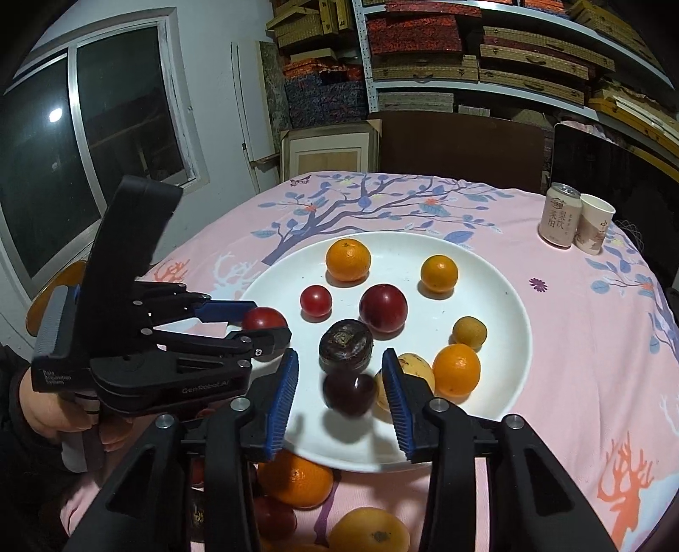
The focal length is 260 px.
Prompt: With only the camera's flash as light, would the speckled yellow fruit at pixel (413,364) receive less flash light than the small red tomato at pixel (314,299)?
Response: No.

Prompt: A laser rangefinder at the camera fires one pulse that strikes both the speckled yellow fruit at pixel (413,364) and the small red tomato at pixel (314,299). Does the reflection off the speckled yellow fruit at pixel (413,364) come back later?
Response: No.

